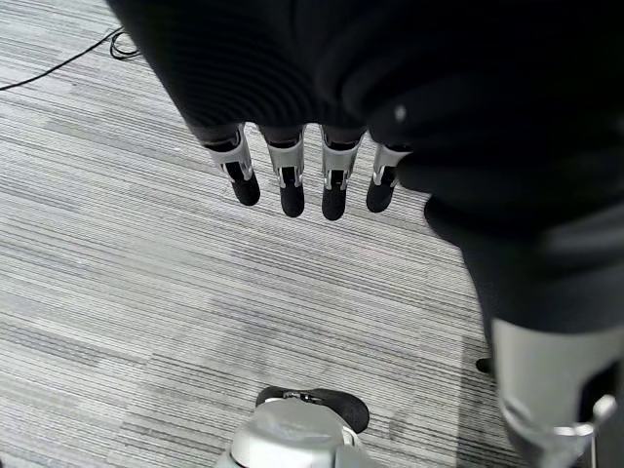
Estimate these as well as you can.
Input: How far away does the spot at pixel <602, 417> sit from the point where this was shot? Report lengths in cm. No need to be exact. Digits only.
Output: 8
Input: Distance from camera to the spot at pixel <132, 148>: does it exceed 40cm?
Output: Yes
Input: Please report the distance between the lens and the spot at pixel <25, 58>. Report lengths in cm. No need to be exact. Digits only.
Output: 73
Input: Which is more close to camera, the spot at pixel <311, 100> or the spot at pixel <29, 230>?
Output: spot at pixel <311, 100>
